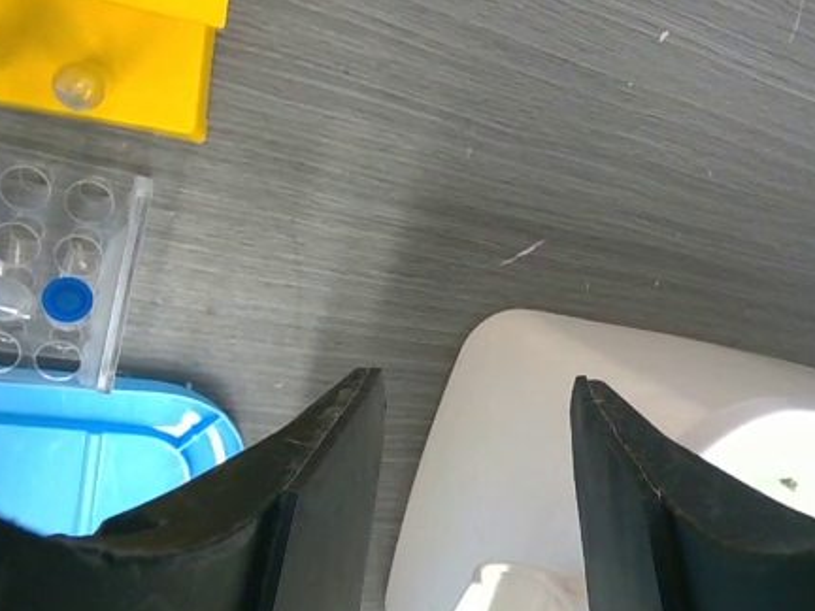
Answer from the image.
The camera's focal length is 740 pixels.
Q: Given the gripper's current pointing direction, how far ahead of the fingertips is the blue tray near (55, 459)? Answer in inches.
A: 2.1 inches or so.
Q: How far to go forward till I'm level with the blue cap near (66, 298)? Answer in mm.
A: 50 millimetres ahead.
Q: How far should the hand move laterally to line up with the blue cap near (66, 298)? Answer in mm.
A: 116 millimetres left, more or less.
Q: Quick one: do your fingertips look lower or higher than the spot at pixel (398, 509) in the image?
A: The fingertips are higher in the image.
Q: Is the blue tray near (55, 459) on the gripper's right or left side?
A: Confirmed: left.
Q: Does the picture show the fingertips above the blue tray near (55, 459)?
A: Yes.
